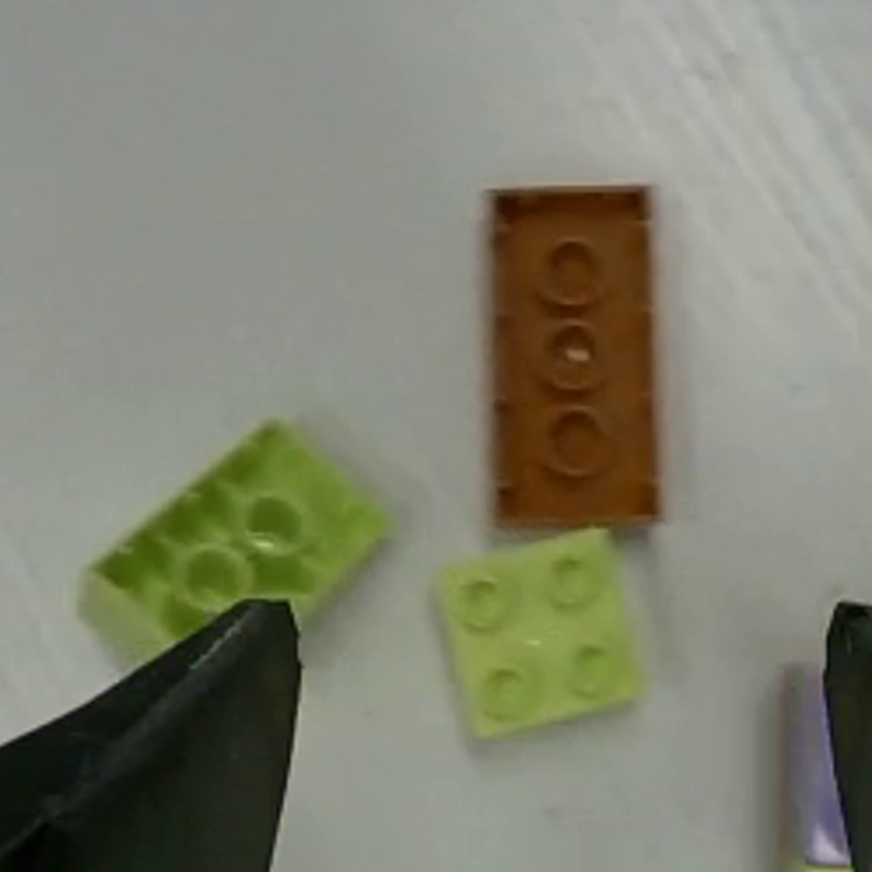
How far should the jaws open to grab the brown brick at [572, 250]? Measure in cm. 3.0 centimeters.
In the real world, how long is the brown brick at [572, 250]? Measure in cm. 6.3 centimeters.
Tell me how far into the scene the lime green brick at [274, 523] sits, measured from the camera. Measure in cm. 25.2 centimeters.
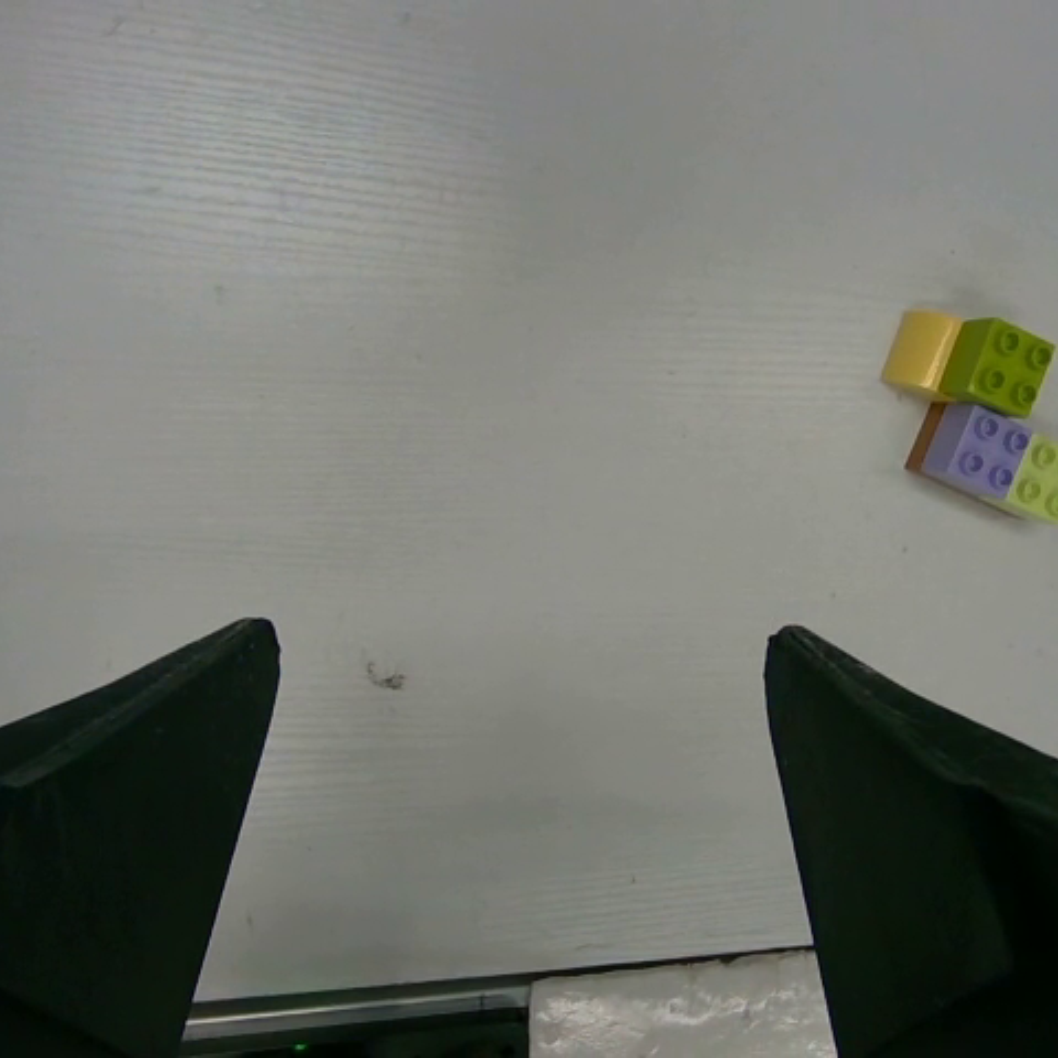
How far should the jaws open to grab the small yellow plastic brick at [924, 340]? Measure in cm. 2.2 centimeters.
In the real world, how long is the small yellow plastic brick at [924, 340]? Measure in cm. 3.5 centimeters.
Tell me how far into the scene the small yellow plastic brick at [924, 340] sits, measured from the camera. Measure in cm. 35.8 centimeters.
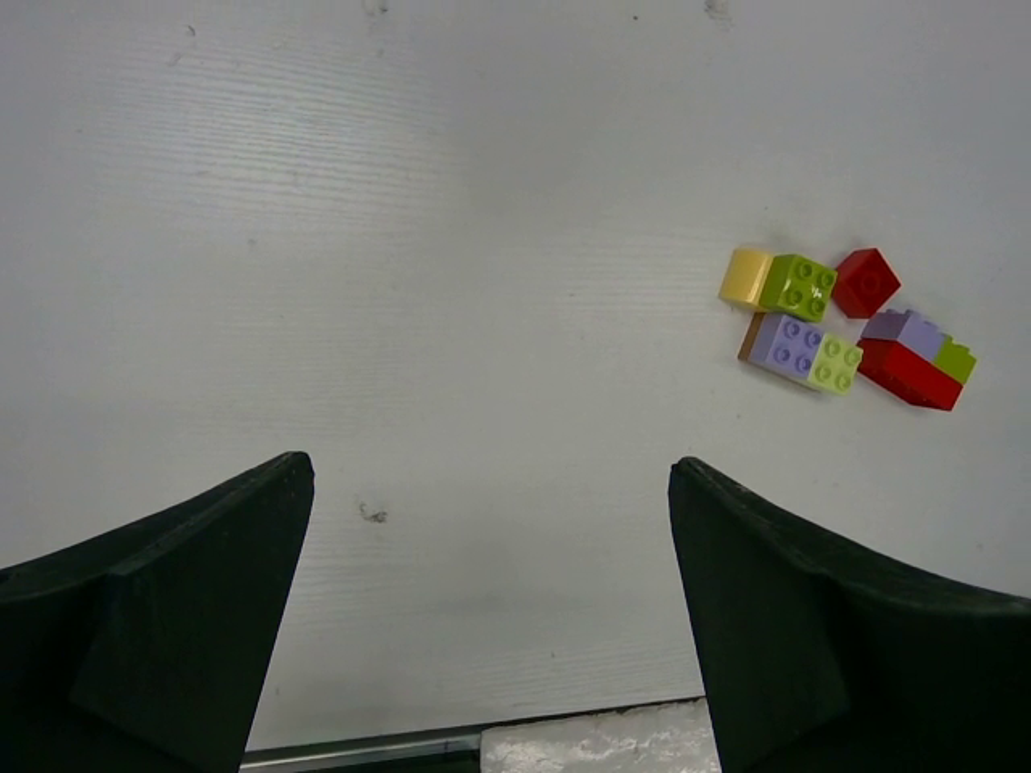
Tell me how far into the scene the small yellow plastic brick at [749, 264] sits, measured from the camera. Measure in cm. 37.6 centimeters.
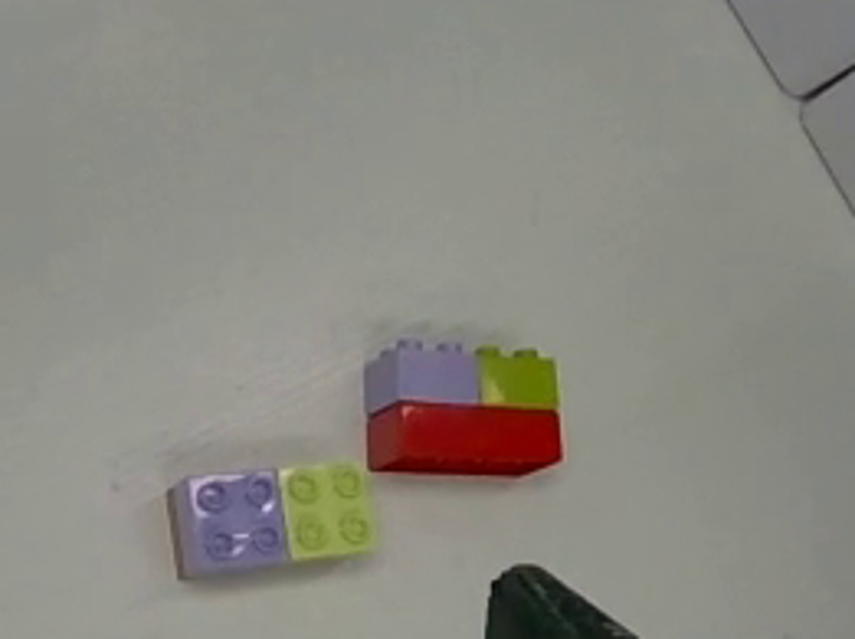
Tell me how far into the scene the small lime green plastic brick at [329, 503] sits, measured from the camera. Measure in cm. 43.4 centimeters.
